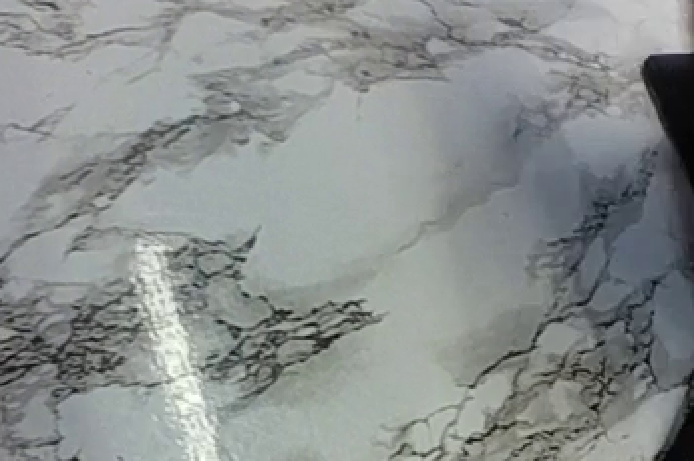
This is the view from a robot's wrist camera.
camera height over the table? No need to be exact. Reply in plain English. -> The camera is 24cm above the table.
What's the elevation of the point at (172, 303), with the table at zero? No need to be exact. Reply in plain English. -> Measured up from the table, the point at (172, 303) is at 0cm.
